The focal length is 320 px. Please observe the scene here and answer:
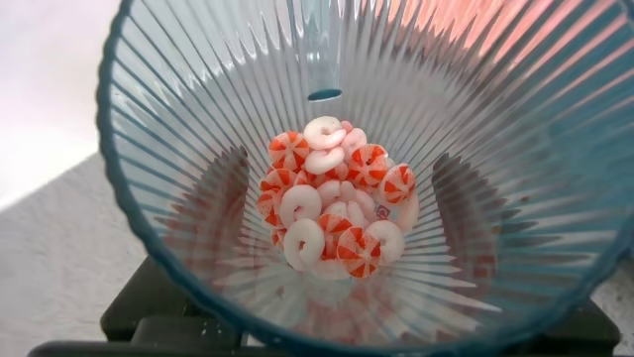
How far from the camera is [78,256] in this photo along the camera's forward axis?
1.174ft

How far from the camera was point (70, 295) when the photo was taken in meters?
0.344

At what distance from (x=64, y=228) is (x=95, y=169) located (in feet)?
0.255

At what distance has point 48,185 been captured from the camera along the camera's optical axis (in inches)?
16.28

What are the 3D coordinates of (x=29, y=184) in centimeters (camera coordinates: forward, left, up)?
(41.1, 36.6, -1.0)

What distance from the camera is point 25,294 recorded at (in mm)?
365

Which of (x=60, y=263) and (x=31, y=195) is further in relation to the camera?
(x=31, y=195)

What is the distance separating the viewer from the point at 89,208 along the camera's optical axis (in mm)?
376

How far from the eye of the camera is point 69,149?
389mm

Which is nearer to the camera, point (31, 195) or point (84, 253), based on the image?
point (84, 253)

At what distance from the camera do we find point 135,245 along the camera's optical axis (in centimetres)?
33.8

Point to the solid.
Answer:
[335,211]

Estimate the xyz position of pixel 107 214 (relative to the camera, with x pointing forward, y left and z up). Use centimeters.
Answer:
(36.4, 23.3, -4.3)

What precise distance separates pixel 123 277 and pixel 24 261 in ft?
0.529

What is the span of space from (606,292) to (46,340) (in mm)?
498

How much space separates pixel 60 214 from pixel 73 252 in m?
0.060

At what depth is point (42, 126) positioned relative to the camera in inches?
13.84
